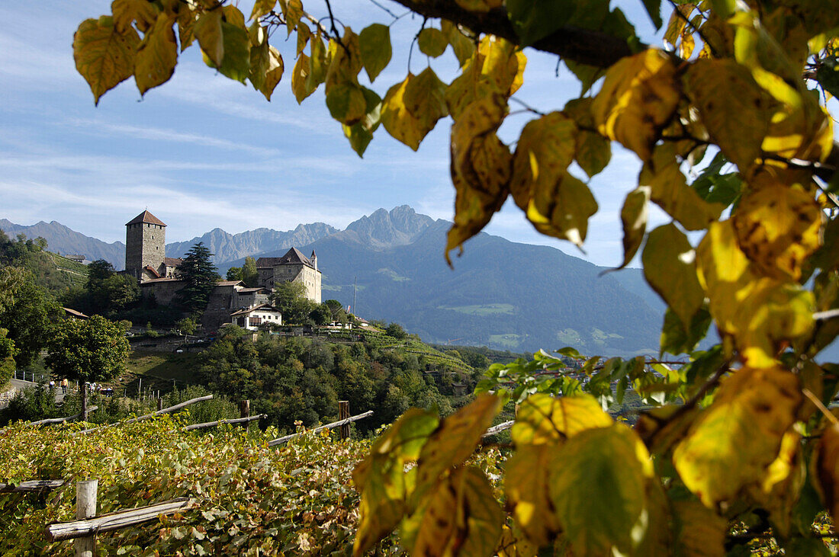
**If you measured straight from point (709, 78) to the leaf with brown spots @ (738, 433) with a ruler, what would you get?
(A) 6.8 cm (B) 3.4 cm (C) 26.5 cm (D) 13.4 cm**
(C) 26.5 cm

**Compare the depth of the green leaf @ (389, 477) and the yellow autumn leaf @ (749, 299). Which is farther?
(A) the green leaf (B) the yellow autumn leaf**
(A) the green leaf

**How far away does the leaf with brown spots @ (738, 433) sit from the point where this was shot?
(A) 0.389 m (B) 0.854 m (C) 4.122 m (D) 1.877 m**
(A) 0.389 m

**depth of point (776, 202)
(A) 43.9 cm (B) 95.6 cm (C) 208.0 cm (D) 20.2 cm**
(A) 43.9 cm

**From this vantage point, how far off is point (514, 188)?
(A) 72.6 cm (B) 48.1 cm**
(B) 48.1 cm

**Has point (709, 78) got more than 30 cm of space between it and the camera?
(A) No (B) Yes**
(B) Yes

